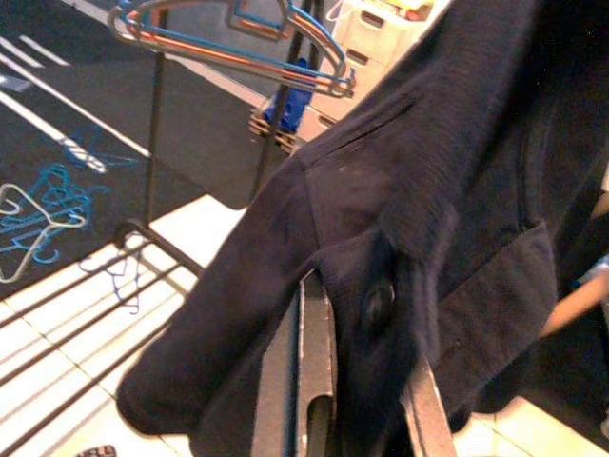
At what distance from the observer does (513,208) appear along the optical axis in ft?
0.336

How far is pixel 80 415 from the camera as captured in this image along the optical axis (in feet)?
2.489

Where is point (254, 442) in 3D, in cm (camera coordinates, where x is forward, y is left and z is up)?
(6.3, 0.9, -3.5)

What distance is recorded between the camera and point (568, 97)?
103mm

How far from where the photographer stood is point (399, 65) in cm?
12.6

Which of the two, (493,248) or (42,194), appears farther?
(42,194)

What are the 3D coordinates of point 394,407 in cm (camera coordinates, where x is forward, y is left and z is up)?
(6.9, -1.5, -3.2)

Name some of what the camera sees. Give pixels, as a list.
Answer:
- cloth [382,248]

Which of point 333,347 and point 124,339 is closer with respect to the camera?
point 333,347

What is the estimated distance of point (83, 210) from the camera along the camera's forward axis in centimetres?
109.8

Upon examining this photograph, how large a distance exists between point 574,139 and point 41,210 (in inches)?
48.73

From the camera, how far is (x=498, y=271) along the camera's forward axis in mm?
102

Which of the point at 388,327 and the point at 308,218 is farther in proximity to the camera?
the point at 308,218

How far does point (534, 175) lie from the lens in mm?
100

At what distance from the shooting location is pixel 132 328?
0.900 metres

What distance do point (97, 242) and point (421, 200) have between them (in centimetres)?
111.8

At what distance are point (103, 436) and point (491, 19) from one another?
90.6cm

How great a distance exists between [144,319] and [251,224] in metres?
0.896
